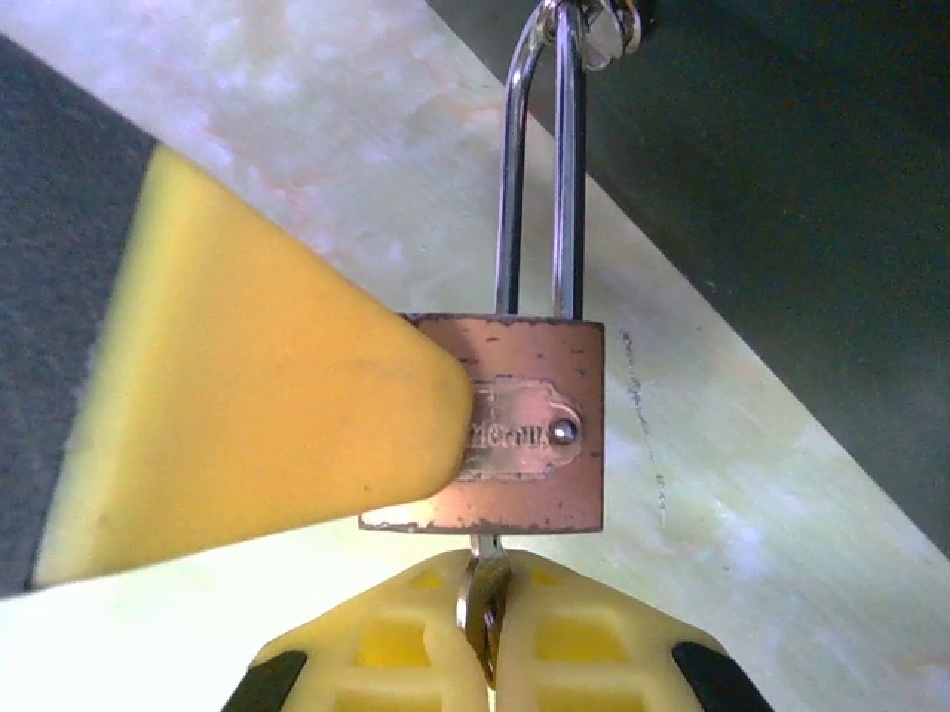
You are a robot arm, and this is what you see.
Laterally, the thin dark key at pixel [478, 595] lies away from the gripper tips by 2 millimetres to the left.
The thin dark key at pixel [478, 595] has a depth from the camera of 74 millimetres.
